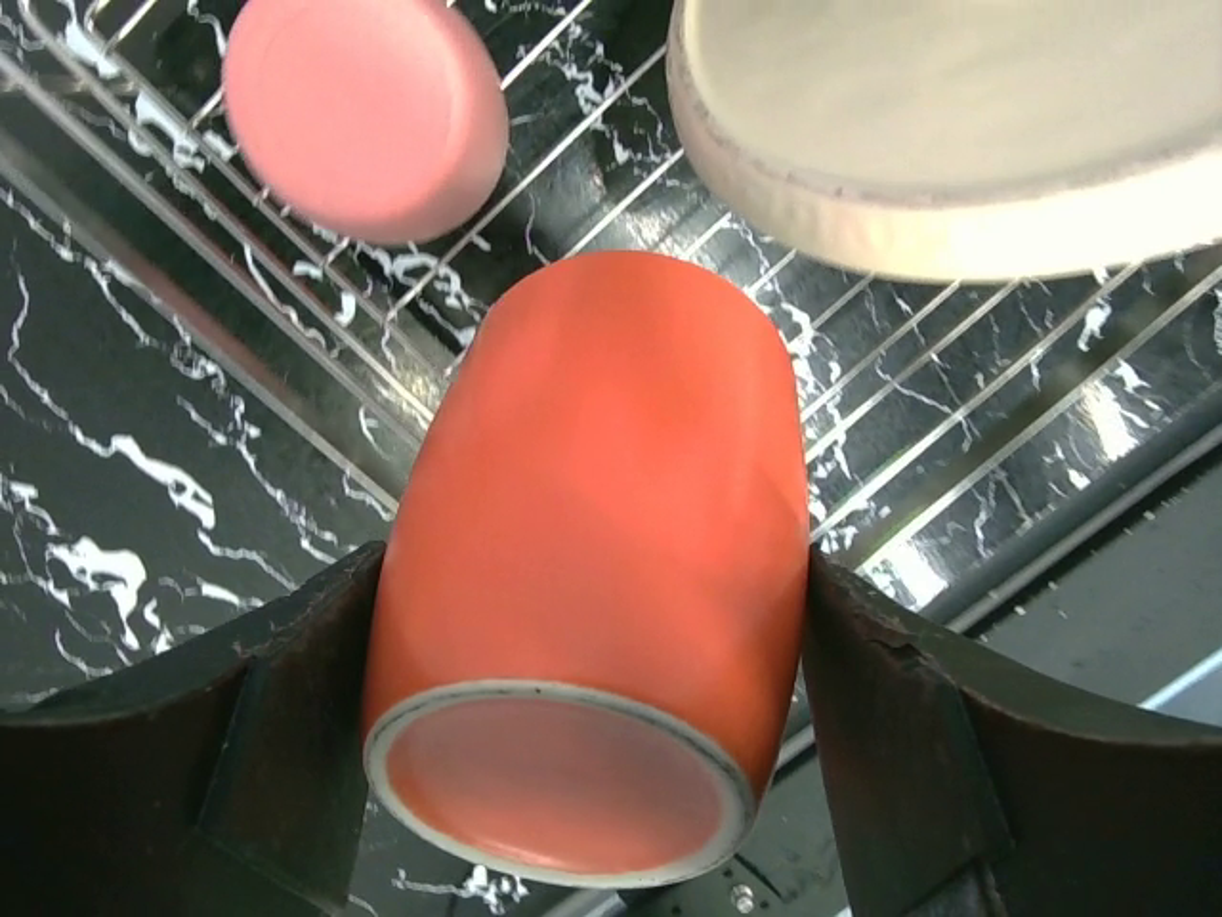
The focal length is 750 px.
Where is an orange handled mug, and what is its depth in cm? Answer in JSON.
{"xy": [602, 442], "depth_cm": 11.2}
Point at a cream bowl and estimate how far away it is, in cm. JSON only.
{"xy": [957, 115], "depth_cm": 16.3}
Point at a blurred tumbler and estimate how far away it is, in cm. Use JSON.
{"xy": [363, 115], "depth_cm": 16.3}
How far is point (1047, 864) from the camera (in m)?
0.07
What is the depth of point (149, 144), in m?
0.27
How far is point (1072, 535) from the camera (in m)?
0.40
